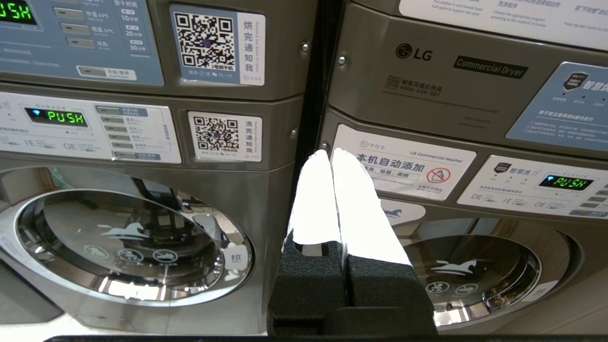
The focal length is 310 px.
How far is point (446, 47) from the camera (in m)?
0.33
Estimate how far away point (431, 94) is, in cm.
36.6
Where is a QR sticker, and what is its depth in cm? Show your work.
Position in the image: (226, 134)
Endpoints: (192, 136), (261, 136)
Size in the image = 261 - 192 = 69 px
Actual size ≈ 10.0 cm
Distance from the camera = focal length × actual size / size in the image = 310 × 10.0 / 69 = 44.9 cm
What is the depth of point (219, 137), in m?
0.45
